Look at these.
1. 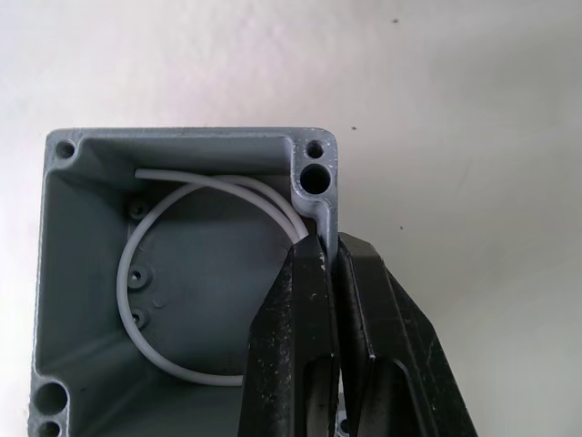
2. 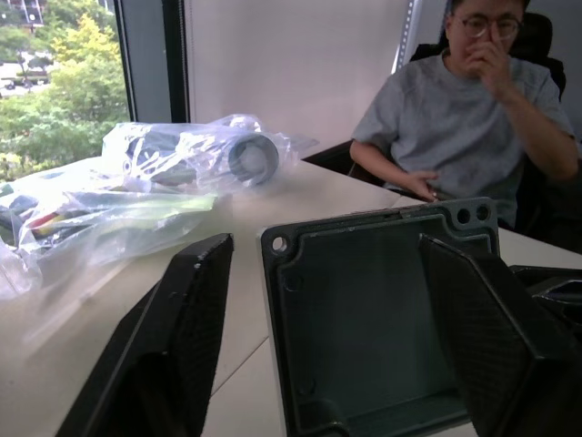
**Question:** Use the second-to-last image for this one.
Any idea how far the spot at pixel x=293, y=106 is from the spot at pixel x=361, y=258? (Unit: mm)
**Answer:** 78 millimeters

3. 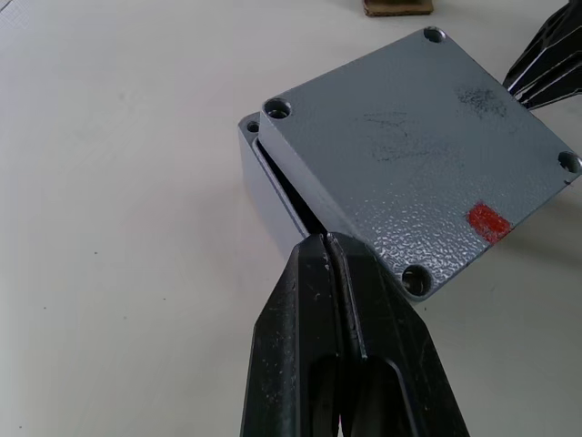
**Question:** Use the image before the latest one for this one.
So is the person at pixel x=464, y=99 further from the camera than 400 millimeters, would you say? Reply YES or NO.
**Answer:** YES

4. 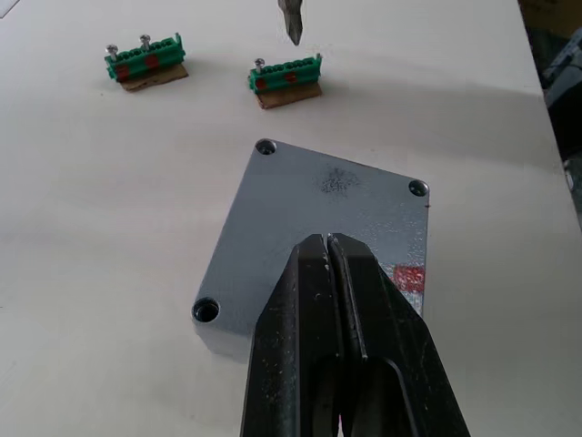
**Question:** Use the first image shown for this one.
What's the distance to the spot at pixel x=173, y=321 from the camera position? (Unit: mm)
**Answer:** 117 millimeters

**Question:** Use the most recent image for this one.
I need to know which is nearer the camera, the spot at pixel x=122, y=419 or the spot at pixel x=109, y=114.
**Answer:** the spot at pixel x=122, y=419

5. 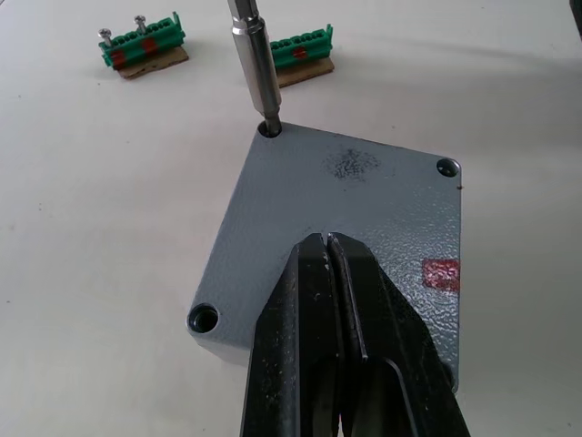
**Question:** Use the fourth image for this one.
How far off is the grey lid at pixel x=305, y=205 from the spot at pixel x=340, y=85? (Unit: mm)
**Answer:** 148 millimeters

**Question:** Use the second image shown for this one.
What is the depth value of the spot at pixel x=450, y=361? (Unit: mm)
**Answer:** 84 millimeters

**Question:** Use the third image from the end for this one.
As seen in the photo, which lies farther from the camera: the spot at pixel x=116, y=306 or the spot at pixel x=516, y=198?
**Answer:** the spot at pixel x=116, y=306

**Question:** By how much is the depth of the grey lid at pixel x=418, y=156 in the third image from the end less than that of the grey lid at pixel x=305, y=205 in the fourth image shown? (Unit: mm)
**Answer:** 27 millimeters

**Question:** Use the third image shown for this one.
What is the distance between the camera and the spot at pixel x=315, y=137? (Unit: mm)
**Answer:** 103 millimeters

